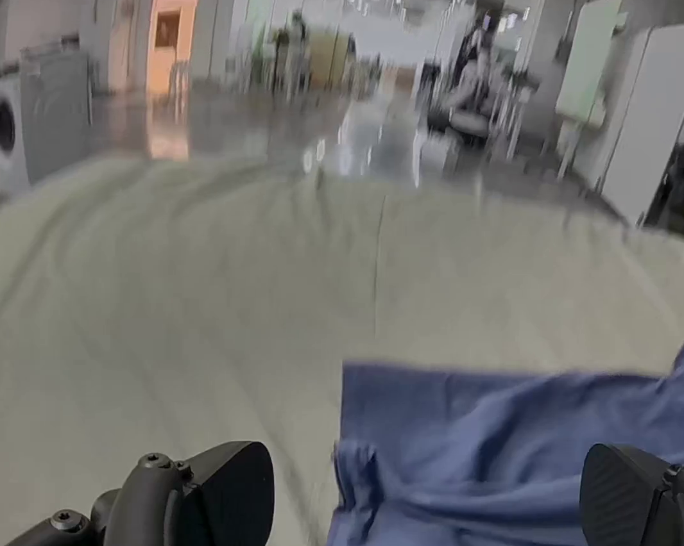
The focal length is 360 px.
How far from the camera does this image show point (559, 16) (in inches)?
153.27

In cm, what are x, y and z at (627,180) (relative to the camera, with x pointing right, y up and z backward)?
(228.0, 79.6, -227.7)

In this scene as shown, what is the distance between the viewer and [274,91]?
5.346 metres

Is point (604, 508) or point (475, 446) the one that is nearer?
point (604, 508)

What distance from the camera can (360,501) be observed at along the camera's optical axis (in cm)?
22.9

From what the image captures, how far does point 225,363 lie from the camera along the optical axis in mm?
346

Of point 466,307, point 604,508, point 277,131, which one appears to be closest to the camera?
point 604,508

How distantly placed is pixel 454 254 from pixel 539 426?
346mm

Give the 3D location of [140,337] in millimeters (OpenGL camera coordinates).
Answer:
(-220, -66, -360)

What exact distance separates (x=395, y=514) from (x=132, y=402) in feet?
0.802

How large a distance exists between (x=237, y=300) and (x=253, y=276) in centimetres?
5.1

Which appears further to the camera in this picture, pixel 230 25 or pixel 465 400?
pixel 230 25

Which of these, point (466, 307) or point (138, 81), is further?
point (138, 81)

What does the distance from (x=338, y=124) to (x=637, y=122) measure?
3.129 meters

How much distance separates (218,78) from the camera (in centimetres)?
578.7

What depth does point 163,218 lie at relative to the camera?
588mm

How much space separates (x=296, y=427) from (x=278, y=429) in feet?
0.050

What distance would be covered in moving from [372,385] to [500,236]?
18.62 inches

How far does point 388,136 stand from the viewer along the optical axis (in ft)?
12.209

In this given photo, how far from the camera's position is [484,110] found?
11.693 feet

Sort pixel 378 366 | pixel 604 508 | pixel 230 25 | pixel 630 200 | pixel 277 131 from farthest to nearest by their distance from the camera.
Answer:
pixel 230 25 > pixel 277 131 > pixel 630 200 > pixel 378 366 > pixel 604 508

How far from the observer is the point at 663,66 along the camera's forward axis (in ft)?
5.791

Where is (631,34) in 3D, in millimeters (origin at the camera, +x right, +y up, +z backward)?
(2626, 2426, -2254)
